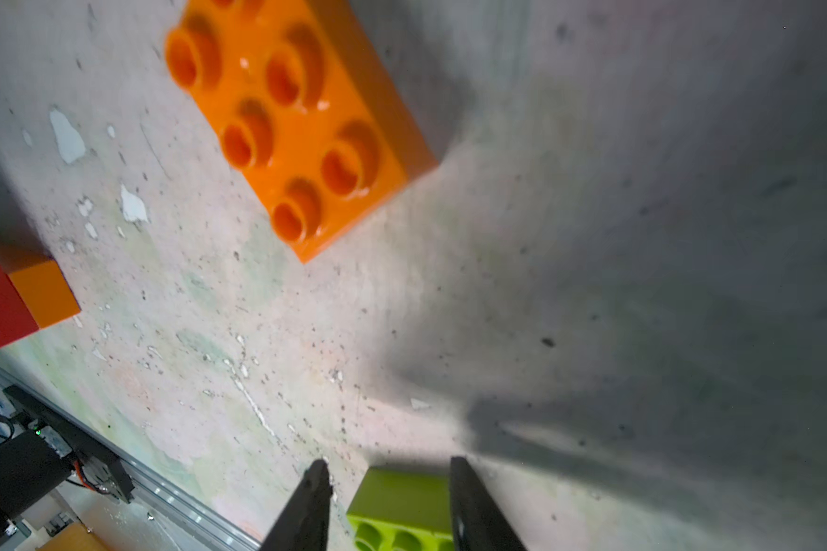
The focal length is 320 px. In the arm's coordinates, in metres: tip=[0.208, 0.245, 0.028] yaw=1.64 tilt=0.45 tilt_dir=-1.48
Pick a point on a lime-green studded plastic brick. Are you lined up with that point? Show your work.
Lime-green studded plastic brick: pixel (399, 517)
Going straight down, the gripper lands at: (404, 425)
Offset right in the picture ≈ 0.007 m
Offset up in the picture ≈ -0.020 m
Picture right, in the arm's axes = (cos(yaw), sin(yaw)) = (cos(1.64), sin(1.64)) = (-0.069, 0.998)
Picture up, in the arm's axes = (-sin(yaw), cos(yaw)) = (-0.998, -0.069)
Move = offset right * picture right + offset up * picture up = 0.007 * (-0.069, 0.998) + (-0.020) * (-0.998, -0.069) = (0.019, 0.008) m
Goal = tip + move = (0.208, 0.245) + (0.019, 0.008) = (0.227, 0.253) m
Distance to move = sqrt(0.019^2 + 0.008^2) = 0.021 m
Lined up (within 0.02 m)? 0.021 >= 0.02, so no
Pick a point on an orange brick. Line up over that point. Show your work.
Orange brick: pixel (34, 272)
Going straight down, the gripper lands at: (404, 425)
Offset right in the picture ≈ -0.206 m
Offset up in the picture ≈ 0.019 m
Picture right, in the arm's axes = (cos(yaw), sin(yaw)) = (cos(1.64), sin(1.64)) = (-0.069, 0.998)
Picture up, in the arm's axes = (-sin(yaw), cos(yaw)) = (-0.998, -0.069)
Move = offset right * picture right + offset up * picture up = -0.206 * (-0.069, 0.998) + 0.019 * (-0.998, -0.069) = (-0.005, -0.207) m
Goal = tip + move = (0.208, 0.245) + (-0.005, -0.207) = (0.203, 0.038) m
Distance to move = sqrt((-0.005)^2 + (-0.207)^2) = 0.207 m
Lined up before the move (within 0.02 m)? 0.207 >= 0.02, so no
